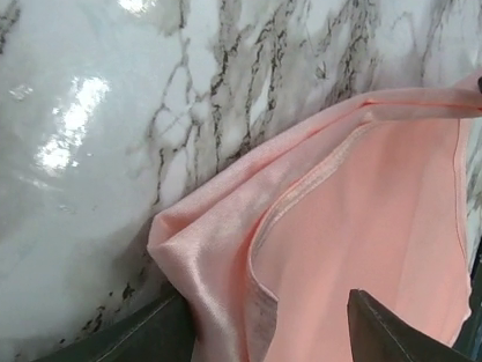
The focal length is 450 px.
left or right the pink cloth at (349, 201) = Right
